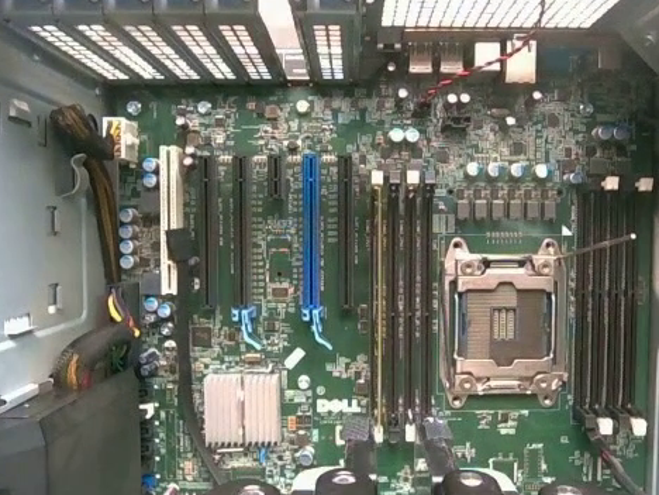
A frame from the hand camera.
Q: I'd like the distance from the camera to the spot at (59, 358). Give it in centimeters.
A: Approx. 27.7 centimeters
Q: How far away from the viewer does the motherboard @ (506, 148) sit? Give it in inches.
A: Approx. 12.9 inches
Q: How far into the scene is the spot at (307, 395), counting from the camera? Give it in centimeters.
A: Approx. 33.7 centimeters
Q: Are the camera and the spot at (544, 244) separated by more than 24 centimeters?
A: Yes
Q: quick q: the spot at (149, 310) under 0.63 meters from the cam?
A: Yes
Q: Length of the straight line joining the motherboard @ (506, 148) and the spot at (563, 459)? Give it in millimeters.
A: Approx. 194 millimeters
